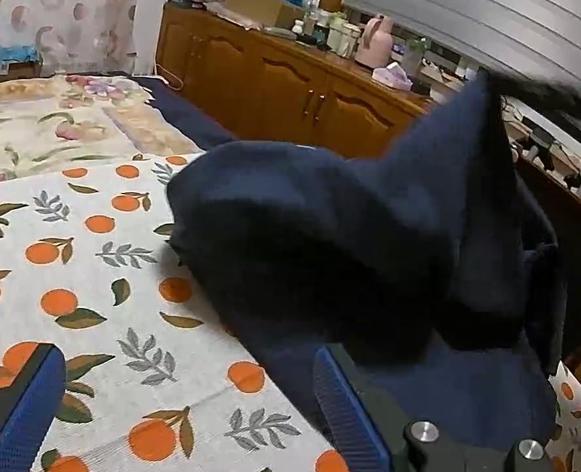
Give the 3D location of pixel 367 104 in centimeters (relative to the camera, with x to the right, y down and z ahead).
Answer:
(29.9, -47.4, 141.0)

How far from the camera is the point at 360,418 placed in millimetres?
84

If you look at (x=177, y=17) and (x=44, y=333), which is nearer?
(x=44, y=333)

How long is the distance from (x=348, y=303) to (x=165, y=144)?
0.86 meters

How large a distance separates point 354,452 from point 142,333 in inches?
6.13

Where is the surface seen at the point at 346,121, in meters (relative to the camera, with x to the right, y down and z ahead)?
(0.224, -0.429, 1.485)

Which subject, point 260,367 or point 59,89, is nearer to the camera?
point 260,367

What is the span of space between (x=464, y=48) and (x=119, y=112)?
145.4 cm

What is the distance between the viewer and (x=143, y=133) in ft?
3.32

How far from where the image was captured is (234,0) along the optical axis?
67.65 inches

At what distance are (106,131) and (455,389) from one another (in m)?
1.01

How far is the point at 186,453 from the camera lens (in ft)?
0.53

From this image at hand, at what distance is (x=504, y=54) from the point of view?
1423 millimetres

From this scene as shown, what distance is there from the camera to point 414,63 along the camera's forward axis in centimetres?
160.7

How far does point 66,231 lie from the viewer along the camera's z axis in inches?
9.54

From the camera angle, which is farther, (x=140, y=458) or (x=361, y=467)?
(x=140, y=458)

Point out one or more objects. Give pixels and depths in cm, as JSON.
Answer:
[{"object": "navy garment", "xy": [361, 235], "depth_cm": 23.3}, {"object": "bed", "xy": [93, 399], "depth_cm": 16.3}]

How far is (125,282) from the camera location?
0.749 feet
